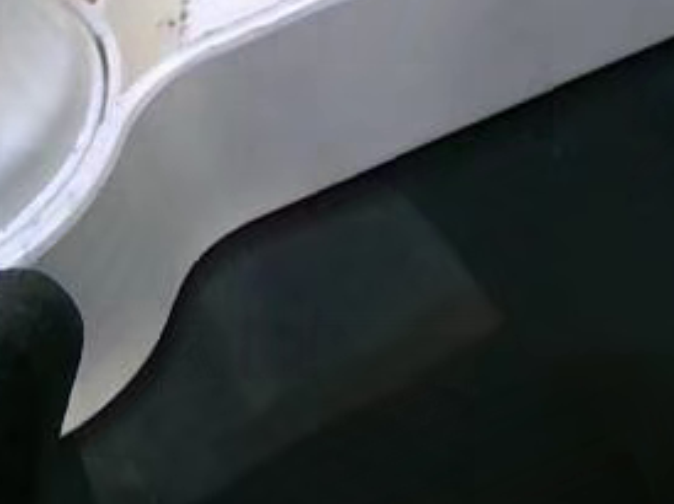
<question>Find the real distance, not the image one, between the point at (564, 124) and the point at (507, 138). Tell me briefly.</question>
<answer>About 1.0 centimetres.</answer>
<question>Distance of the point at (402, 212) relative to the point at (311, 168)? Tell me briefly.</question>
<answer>It comes to 1.7 centimetres.</answer>
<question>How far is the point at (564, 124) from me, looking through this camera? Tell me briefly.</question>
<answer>I'd say 16.6 centimetres.</answer>
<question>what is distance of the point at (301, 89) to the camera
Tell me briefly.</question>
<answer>Depth: 13.6 centimetres.</answer>
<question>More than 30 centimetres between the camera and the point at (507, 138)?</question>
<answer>no</answer>
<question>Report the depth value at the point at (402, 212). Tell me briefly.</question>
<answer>Somewhere near 15.9 centimetres.</answer>
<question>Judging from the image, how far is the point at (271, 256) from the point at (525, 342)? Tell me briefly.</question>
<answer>Close to 4.4 centimetres.</answer>
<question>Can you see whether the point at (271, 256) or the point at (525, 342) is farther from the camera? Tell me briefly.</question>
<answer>The point at (271, 256) is the more distant one.</answer>
